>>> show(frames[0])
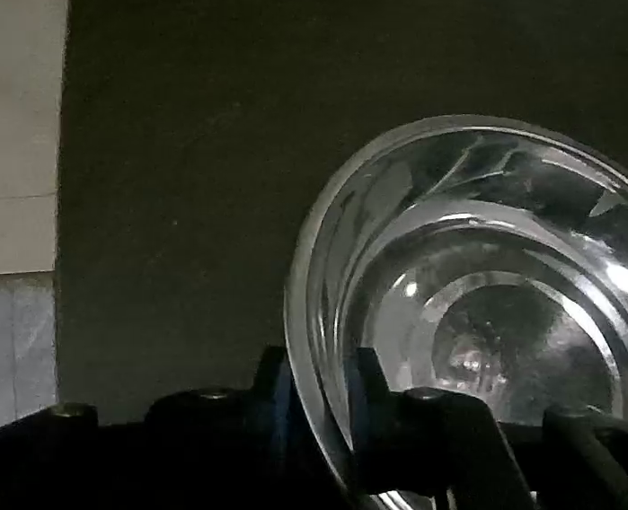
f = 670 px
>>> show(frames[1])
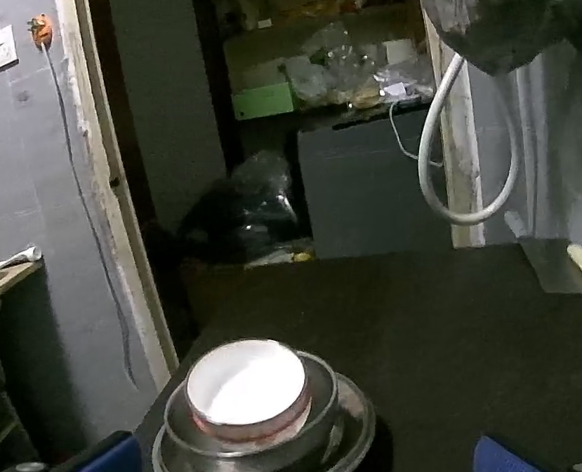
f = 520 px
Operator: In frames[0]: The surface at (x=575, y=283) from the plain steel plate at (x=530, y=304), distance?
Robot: 1.8 cm
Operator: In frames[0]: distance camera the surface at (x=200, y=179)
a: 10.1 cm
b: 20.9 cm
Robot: b: 20.9 cm
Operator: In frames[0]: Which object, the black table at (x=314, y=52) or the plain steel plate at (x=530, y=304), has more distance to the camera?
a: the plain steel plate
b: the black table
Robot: b: the black table
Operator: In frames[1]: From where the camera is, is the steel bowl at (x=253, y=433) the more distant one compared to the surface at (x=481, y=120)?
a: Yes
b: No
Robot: b: No
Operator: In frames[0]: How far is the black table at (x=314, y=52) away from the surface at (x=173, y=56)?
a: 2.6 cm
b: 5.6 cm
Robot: b: 5.6 cm
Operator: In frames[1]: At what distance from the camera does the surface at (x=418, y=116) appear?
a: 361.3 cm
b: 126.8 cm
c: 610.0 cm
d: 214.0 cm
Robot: b: 126.8 cm
